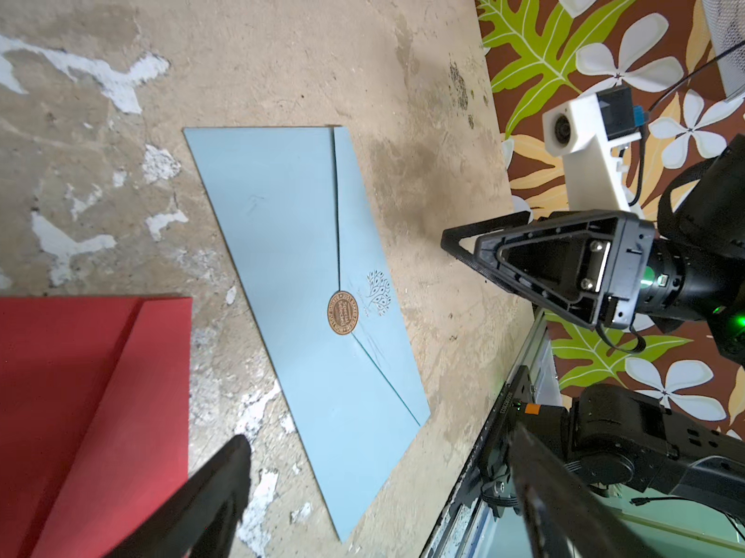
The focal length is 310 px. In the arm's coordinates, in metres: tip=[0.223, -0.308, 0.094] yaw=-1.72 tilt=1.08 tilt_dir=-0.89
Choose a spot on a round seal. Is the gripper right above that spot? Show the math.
Round seal: pixel (343, 307)
Going straight down, the gripper lands at: (243, 419)
Error right in the picture: about 0.060 m
Error up in the picture: about 0.056 m
Picture right, in the arm's axes = (cos(yaw), sin(yaw)) = (cos(-1.72), sin(-1.72)) = (-0.149, -0.989)
Picture up, in the arm's axes = (-sin(yaw), cos(yaw)) = (0.989, -0.149)
Move = error right * picture right + error up * picture up = 0.060 * (-0.149, -0.989) + 0.056 * (0.989, -0.149) = (0.046, -0.068) m
Goal = tip + move = (0.223, -0.308) + (0.046, -0.068) = (0.269, -0.376) m
Length of the move = sqrt(0.046^2 + (-0.068)^2) = 0.082 m
Lined up (within 0.02 m)? 0.082 >= 0.02, so no
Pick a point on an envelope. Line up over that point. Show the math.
Envelope: pixel (281, 177)
Going straight down, the gripper lands at: (243, 419)
Error right in the picture: about 0.006 m
Error up in the picture: about 0.118 m
Picture right, in the arm's axes = (cos(yaw), sin(yaw)) = (cos(-1.72), sin(-1.72)) = (-0.149, -0.989)
Picture up, in the arm's axes = (-sin(yaw), cos(yaw)) = (0.989, -0.149)
Move = error right * picture right + error up * picture up = 0.006 * (-0.149, -0.989) + 0.118 * (0.989, -0.149) = (0.116, -0.024) m
Goal = tip + move = (0.223, -0.308) + (0.116, -0.024) = (0.339, -0.332) m
Length of the move = sqrt(0.116^2 + (-0.024)^2) = 0.118 m
Already lined up (within 0.02 m)? 0.118 >= 0.02, so no
